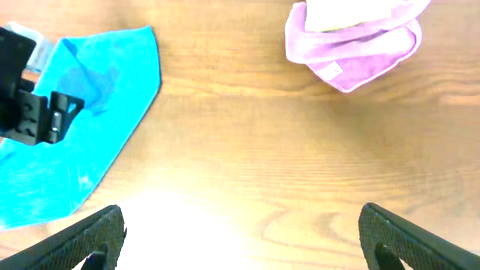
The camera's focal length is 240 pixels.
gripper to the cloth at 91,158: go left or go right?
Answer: Left.
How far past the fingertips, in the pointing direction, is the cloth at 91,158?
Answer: 25.9 centimeters.
